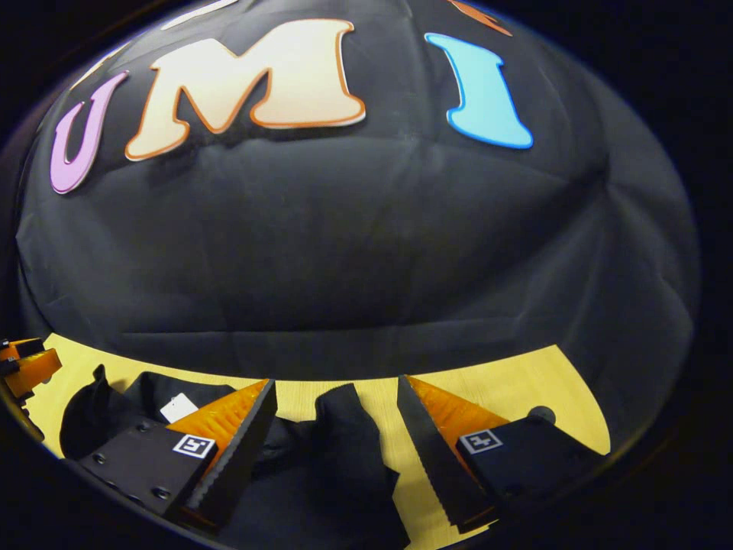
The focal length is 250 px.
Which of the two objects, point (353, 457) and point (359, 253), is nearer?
point (353, 457)

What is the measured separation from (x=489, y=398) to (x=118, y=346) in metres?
0.735

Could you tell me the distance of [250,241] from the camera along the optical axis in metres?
0.332

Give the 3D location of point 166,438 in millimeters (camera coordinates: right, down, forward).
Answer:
(-73, 68, 51)

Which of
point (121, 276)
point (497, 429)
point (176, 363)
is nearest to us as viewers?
point (497, 429)

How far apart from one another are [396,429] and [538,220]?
46.6cm

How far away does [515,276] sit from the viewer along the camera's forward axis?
1.475ft

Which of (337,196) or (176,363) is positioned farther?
(176,363)

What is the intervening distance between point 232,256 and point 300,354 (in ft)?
0.749

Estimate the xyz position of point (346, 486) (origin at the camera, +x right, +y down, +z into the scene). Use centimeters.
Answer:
(-0.8, 19.5, 13.5)

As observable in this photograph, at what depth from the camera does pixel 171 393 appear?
20.4 centimetres

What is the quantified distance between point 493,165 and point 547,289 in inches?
13.61

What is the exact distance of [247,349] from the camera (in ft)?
1.313

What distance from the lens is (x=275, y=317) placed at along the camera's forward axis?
389 mm

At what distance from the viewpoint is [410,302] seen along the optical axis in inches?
16.63

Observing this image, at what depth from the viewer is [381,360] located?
453 mm

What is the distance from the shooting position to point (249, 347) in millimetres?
400
